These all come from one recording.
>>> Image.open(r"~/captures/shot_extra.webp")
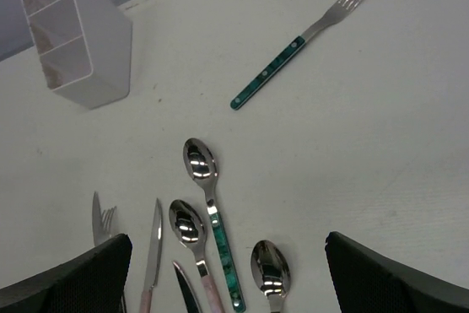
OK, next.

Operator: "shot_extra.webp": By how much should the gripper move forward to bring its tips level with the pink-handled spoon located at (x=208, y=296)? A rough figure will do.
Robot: 7cm
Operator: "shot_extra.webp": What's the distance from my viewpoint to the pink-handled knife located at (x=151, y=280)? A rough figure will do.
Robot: 42cm
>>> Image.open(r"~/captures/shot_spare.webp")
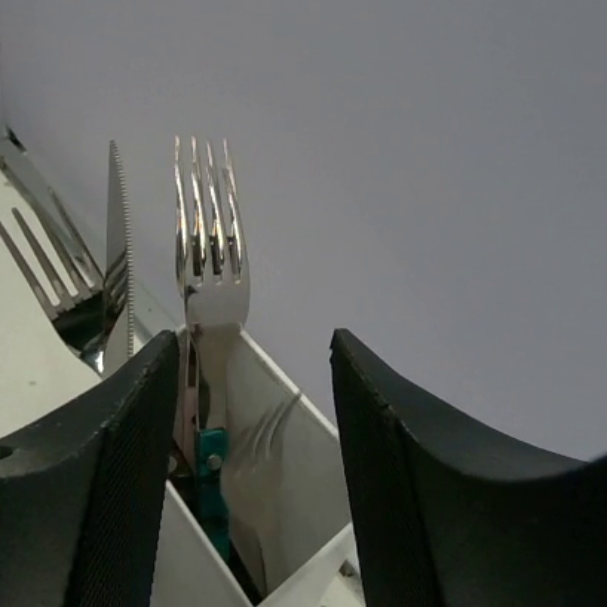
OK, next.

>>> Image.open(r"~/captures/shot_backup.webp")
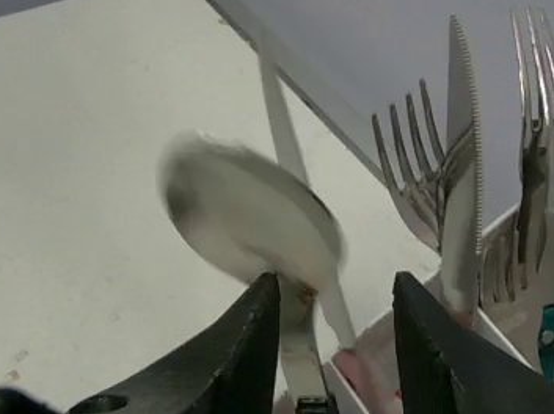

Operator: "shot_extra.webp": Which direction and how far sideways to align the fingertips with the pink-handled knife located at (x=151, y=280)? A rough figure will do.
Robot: left by 10cm
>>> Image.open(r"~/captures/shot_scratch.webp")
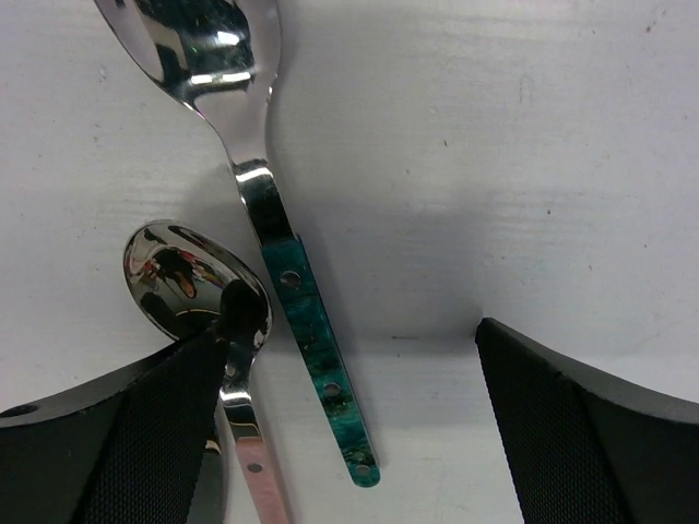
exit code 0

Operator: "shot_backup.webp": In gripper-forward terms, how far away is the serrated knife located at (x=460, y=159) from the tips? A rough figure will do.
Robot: 7cm
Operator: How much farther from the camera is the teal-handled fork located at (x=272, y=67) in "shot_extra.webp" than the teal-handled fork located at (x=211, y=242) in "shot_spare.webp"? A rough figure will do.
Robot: 18cm
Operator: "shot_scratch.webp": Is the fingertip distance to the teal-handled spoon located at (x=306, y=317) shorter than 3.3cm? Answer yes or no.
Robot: yes
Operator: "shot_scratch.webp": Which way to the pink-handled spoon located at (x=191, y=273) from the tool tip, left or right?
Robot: left
